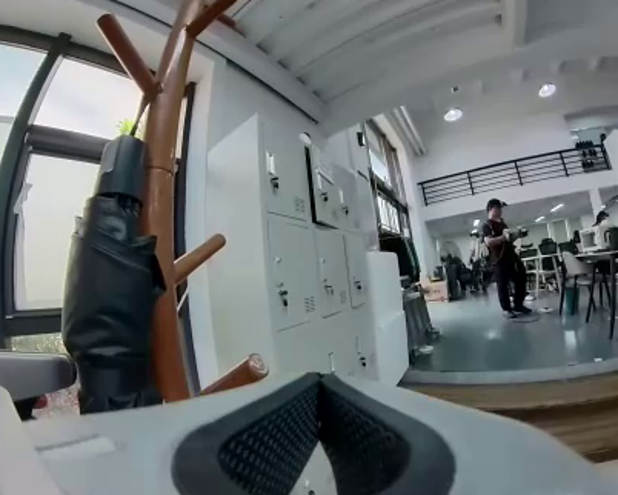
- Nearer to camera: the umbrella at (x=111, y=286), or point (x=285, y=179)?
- The umbrella at (x=111, y=286), it seems.
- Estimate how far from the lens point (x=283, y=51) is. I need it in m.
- Depth: 1.563 meters.
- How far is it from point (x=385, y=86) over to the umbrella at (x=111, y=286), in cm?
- I get 239.7 centimeters.
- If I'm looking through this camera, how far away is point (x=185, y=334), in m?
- 1.181 meters.
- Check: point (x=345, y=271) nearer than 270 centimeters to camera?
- Yes.
